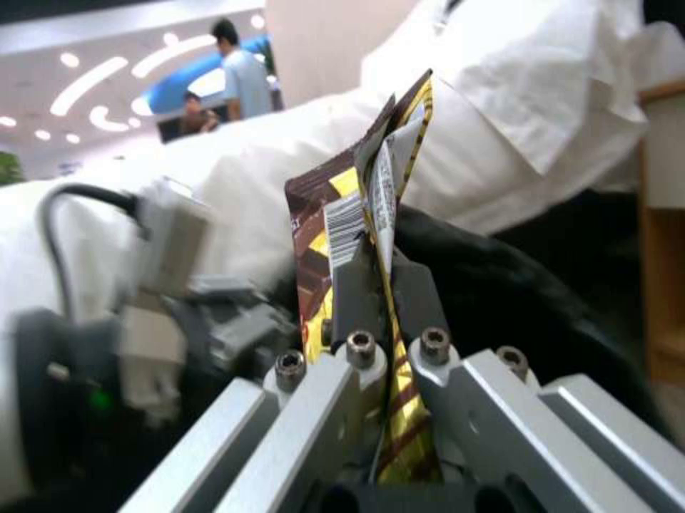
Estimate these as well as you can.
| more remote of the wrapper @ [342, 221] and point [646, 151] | point [646, 151] |
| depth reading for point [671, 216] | 0.65 m |
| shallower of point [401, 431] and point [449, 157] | point [401, 431] |
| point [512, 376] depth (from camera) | 0.08 m |
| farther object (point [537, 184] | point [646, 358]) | point [646, 358] |
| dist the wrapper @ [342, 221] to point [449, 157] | 0.43 m |
